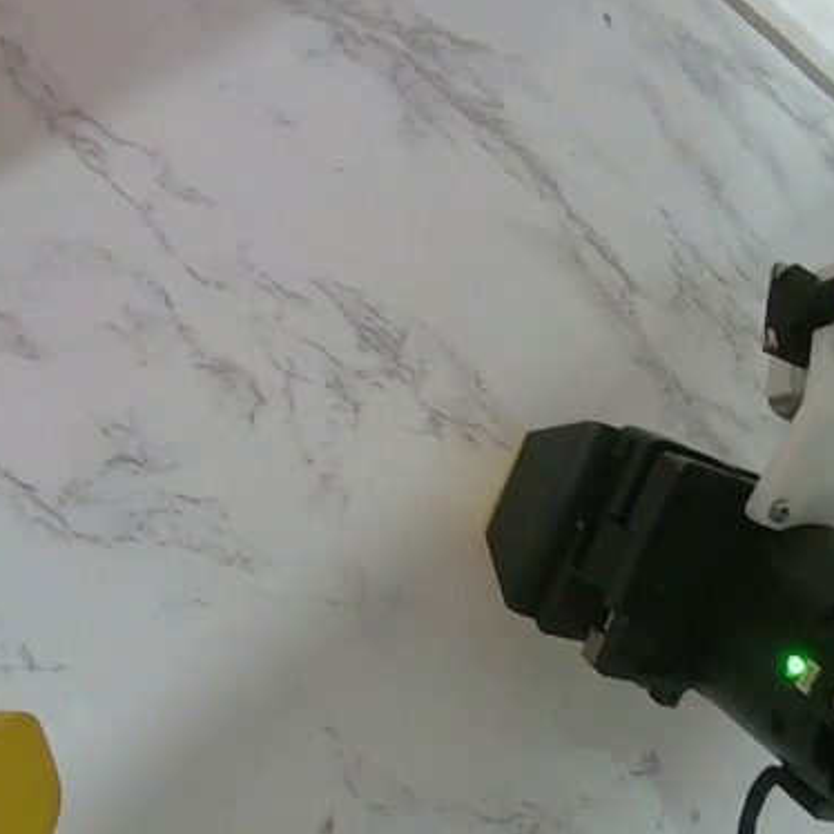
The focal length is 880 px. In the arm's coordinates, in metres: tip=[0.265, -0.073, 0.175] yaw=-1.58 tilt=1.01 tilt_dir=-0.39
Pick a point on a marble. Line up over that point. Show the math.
Marble: at (166, 362)
Going straight down, the gripper lands at: (173, 806)
Gap right in the image ~ -0.020 m
Gap up in the image ~ 0.128 m
Image right, in the arm's axes = (cos(yaw), sin(yaw)) = (cos(-1.58), sin(-1.58)) = (-0.009, -1.000)
Image up, in the arm's axes = (-sin(yaw), cos(yaw)) = (1.000, -0.009)
Move = gap right * image right + gap up * image up = -0.020 * (-0.009, -1.000) + 0.128 * (1.000, -0.009) = (0.128, 0.019) m
Goal = tip + move = (0.265, -0.073) + (0.128, 0.019) = (0.393, -0.054) m
Distance to move = sqrt(0.128**2 + 0.019**2) = 0.129 m
Lined up to begin with (within 0.02 m)? 0.129 >= 0.02, so no
